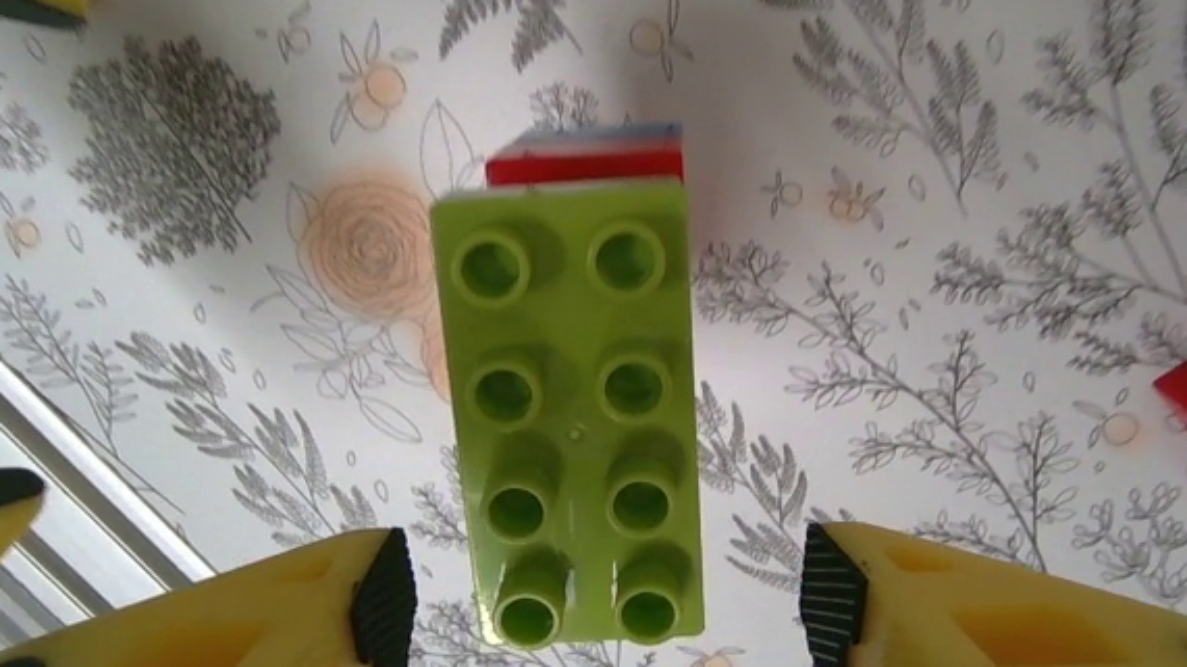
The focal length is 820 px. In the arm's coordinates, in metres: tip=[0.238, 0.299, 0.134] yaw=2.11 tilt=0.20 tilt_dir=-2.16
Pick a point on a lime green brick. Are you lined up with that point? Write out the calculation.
Lime green brick: at (562, 277)
Where the gripper would land: (617, 487)
Gap right in the picture ≈ -0.007 m
Gap up in the picture ≈ 0.030 m
Picture right, in the arm's axes = (cos(yaw), sin(yaw)) = (cos(2.11), sin(2.11)) = (-0.513, 0.858)
Picture up, in the arm's axes = (-sin(yaw), cos(yaw)) = (-0.858, -0.513)
Move = gap right × picture right + gap up × picture up = -0.007 × (-0.513, 0.858) + 0.030 × (-0.858, -0.513) = (-0.022, -0.021) m
New position = tip + move = (0.238, 0.299) + (-0.022, -0.021) = (0.216, 0.278) m
Distance to move = √((-0.022)² + (-0.021)²) = 0.030 m
Lined up (within 0.02 m)? 0.030 ≥ 0.02, so no
